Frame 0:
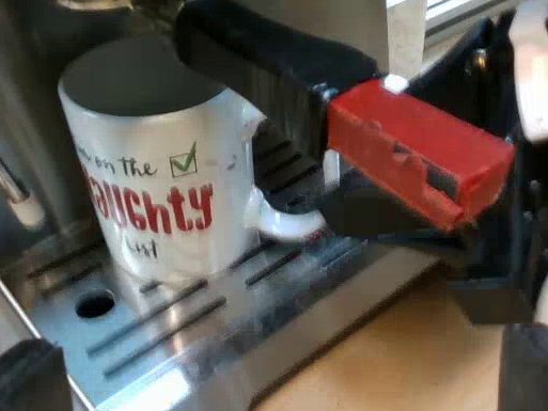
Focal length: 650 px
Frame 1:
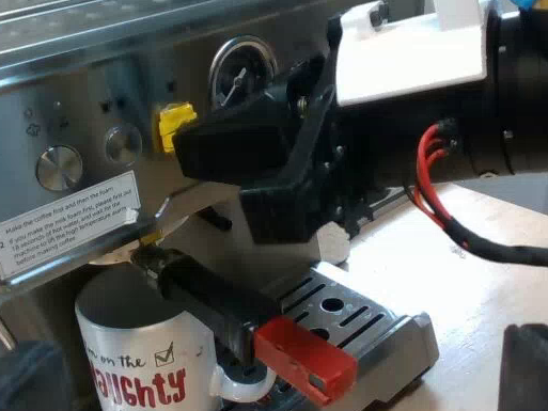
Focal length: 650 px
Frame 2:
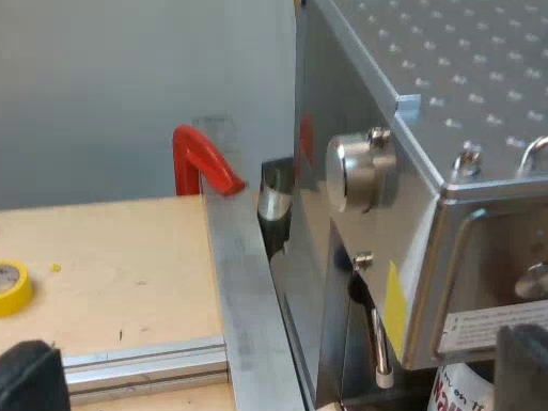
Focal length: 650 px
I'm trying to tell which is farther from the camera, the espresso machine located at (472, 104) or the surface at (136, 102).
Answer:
The surface at (136, 102)
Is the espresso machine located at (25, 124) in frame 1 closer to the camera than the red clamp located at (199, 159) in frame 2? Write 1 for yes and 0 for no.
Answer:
1
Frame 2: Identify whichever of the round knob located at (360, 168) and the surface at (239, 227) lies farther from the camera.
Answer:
The surface at (239, 227)
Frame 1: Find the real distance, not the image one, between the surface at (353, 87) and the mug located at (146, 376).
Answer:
224 mm
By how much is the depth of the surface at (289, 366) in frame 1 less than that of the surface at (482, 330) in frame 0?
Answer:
83 mm
